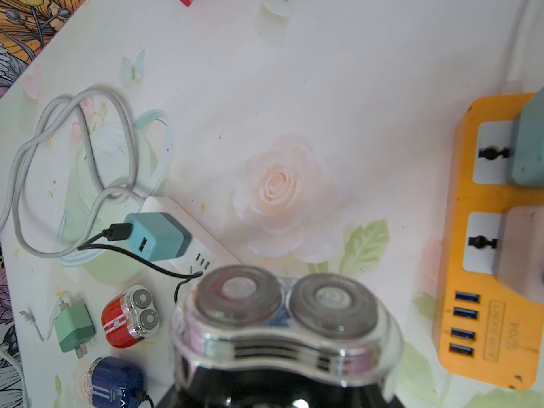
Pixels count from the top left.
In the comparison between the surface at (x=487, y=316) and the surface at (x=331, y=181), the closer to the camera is the surface at (x=487, y=316).
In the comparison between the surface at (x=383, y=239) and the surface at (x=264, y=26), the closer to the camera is the surface at (x=383, y=239).
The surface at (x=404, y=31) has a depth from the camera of 21.5 cm.
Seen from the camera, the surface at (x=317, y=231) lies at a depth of 23.6 cm.
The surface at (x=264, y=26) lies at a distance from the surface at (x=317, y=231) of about 18.6 cm.
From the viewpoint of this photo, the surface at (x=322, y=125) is 23.9 cm away.
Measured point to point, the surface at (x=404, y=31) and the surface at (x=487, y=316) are 19.6 cm apart.
